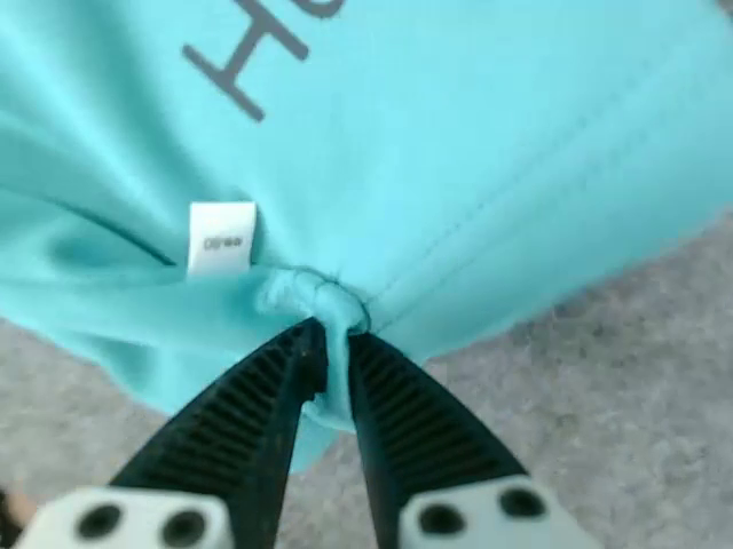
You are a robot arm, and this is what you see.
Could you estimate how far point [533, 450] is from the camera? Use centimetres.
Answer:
That's 16 centimetres.
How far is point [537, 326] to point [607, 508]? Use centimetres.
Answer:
Close to 8 centimetres.
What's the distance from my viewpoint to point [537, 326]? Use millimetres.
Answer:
133 millimetres or so.
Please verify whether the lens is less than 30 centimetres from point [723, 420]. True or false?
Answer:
true
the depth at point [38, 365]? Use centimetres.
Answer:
It's 16 centimetres away.
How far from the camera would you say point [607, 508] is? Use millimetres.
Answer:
Somewhere near 164 millimetres.
